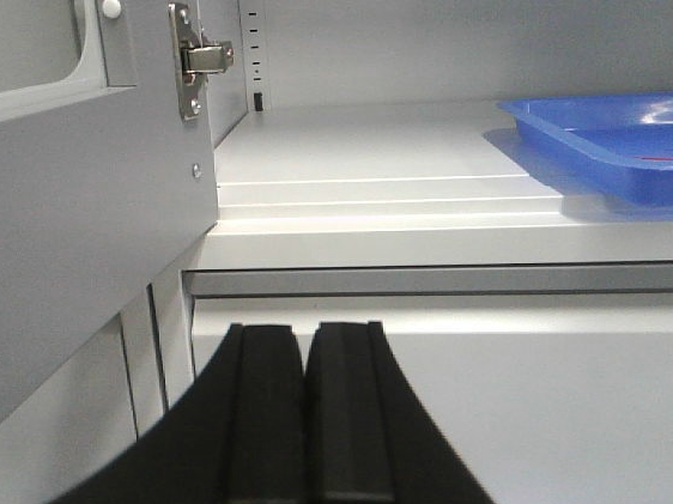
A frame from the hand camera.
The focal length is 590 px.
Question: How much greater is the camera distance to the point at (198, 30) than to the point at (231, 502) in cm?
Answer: Just about 25.2 cm.

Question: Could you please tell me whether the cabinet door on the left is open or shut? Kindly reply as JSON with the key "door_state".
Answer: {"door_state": "open"}

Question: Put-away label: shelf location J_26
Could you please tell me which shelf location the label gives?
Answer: The label gives the shelf location as J_26.

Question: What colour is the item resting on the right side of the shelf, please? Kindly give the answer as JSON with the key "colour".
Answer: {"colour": "blue"}

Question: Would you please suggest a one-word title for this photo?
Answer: Cabinet

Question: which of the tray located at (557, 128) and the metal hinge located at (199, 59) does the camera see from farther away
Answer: That would be the tray.

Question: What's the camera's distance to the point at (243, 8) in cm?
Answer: 69.9 cm or so.

